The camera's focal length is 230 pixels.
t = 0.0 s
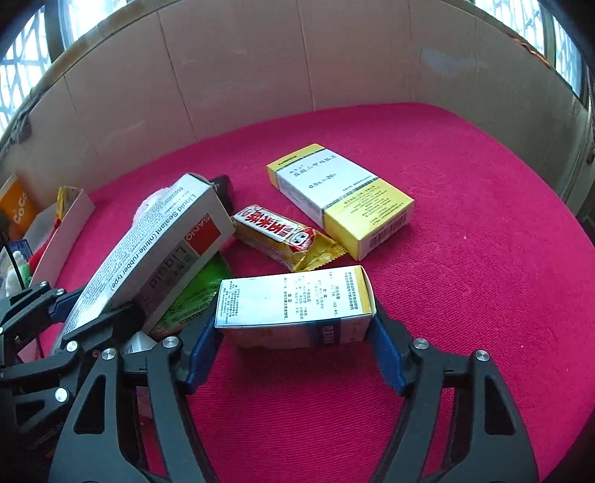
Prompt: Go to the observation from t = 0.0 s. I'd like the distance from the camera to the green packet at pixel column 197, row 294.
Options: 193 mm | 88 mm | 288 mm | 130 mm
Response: 130 mm

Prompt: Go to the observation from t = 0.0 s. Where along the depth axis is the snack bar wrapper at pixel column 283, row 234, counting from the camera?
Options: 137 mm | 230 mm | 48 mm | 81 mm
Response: 137 mm

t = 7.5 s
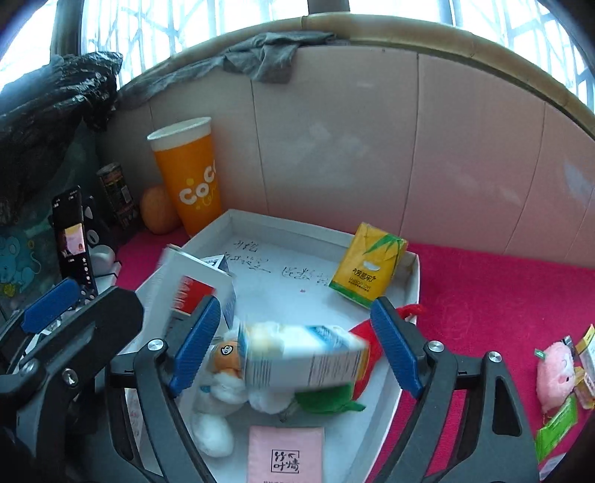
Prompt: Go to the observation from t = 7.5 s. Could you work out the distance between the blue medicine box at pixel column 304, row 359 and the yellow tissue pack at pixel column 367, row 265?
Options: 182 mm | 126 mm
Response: 126 mm

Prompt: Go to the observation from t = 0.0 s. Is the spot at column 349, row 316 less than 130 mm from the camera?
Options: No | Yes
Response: Yes

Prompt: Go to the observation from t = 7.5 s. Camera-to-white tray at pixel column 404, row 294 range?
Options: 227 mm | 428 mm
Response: 227 mm

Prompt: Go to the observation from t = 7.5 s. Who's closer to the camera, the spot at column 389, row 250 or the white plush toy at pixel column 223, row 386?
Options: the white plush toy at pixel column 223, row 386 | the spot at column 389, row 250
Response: the white plush toy at pixel column 223, row 386

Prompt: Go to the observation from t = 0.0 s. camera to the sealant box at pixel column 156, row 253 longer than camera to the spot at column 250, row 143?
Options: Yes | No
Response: No

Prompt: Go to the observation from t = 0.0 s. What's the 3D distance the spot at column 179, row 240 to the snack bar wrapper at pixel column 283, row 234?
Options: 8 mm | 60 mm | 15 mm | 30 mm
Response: 60 mm

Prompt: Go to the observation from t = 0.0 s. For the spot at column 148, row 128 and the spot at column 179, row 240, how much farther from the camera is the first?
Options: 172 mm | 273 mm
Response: 172 mm

